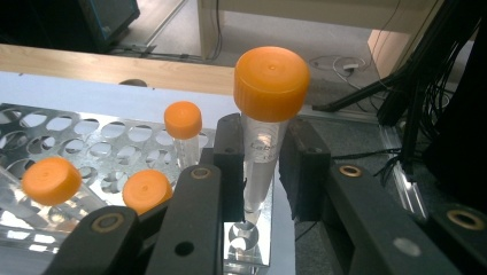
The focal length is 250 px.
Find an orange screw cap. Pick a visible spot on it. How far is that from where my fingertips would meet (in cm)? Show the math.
Where the fingertips would meet: at (262, 152), depth: about 11.2 cm
Orange screw cap: at (51, 179), depth: about 11.1 cm
Forward = object depth - fingertip depth = 11.1 - 11.2 = -0.1 cm
Right of the fingertips: about -9.5 cm
Down from the fingertips: about 1.2 cm
Total distance = sqrt(forward^2 + right^2 + down^2) = sqrt((-0.1)^2 + (-9.5)^2 + 1.2^2) = 9.6 cm
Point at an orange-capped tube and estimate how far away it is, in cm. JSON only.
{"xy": [149, 190], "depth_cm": 10.7}
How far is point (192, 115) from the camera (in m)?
0.141
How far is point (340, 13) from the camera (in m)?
1.270
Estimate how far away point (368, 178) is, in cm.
6.9
